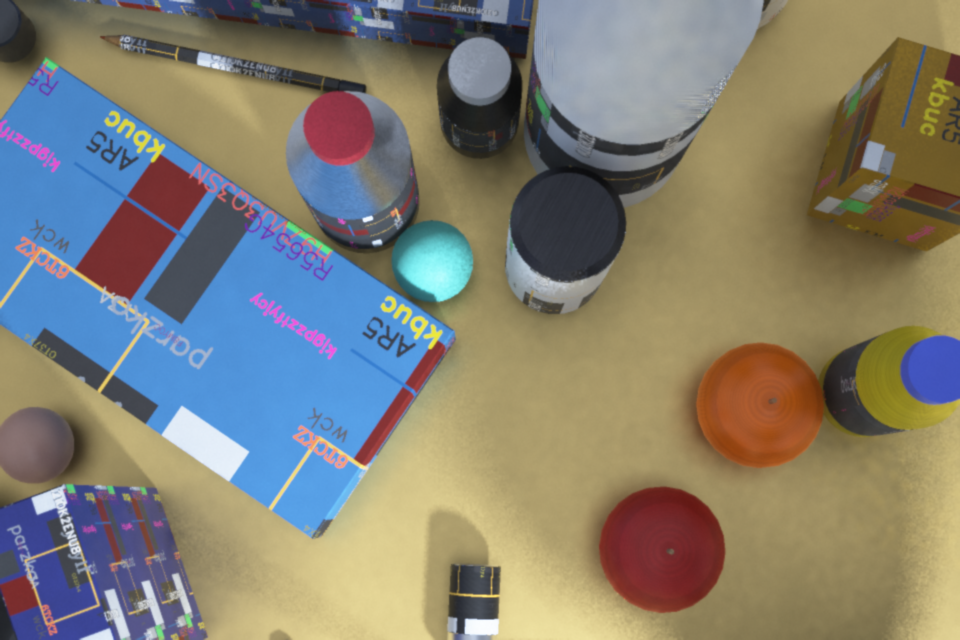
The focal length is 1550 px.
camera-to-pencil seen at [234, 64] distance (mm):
838
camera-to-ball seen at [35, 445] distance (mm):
783
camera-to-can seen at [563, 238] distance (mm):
699
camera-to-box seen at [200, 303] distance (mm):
783
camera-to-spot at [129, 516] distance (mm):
732
